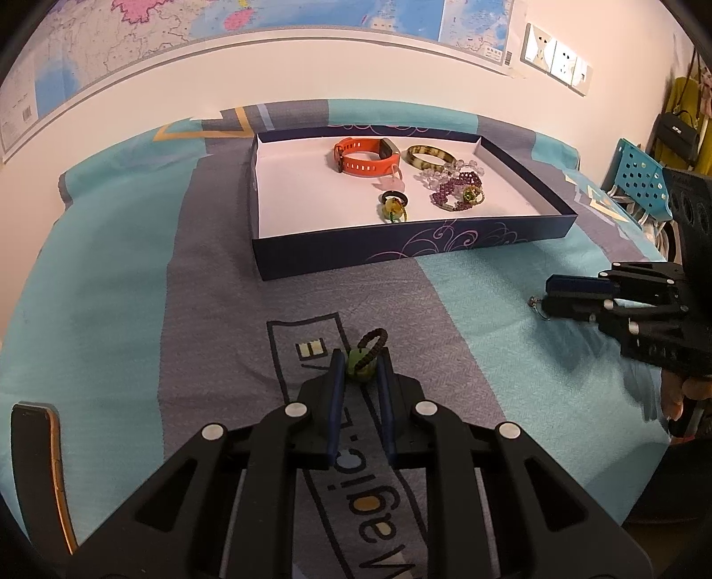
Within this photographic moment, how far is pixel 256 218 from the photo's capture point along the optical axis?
0.532 ft

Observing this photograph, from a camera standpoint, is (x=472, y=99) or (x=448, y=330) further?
(x=472, y=99)

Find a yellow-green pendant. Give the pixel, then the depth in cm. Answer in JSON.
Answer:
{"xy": [394, 209], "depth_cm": 19.9}

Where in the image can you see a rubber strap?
[363,156]

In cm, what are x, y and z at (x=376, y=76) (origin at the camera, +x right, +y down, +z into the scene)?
(2.5, -29.5, 30.0)

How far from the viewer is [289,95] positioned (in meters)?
0.29

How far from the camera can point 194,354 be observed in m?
0.12

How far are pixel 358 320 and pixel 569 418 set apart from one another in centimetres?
14.4

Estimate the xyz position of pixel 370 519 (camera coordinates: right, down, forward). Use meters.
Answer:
(0.005, 0.095, 0.082)

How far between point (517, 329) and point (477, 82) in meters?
0.42

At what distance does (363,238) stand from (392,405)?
98 millimetres

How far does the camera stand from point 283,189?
0.22 meters

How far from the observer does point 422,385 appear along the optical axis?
0.13 metres

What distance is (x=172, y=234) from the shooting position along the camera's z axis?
0.581ft

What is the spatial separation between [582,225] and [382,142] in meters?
0.27

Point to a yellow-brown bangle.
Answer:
(429, 157)

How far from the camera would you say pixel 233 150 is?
270 mm

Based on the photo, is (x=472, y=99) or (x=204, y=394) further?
(x=472, y=99)

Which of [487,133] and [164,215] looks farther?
[487,133]

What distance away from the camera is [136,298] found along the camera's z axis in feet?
0.45
